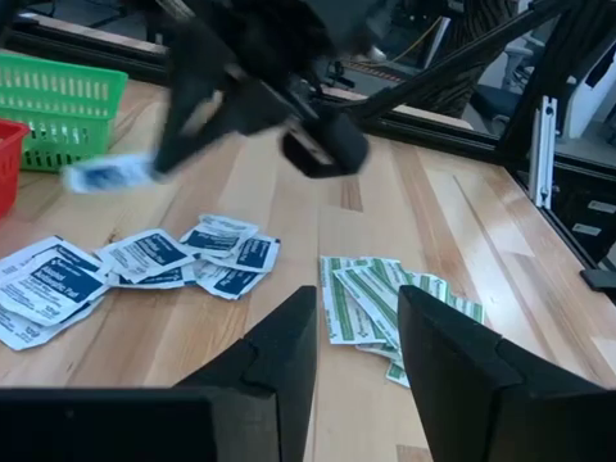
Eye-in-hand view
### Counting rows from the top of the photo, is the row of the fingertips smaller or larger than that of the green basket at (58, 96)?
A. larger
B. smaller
A

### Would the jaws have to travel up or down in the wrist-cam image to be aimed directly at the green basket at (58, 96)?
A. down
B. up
B

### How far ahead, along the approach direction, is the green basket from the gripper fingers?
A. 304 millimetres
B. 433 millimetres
A

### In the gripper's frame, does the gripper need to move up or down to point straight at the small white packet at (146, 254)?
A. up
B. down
B

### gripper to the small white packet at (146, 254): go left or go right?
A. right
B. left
B

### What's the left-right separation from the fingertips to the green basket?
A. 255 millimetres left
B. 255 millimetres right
A

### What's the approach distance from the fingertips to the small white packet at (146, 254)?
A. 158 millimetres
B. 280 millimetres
A

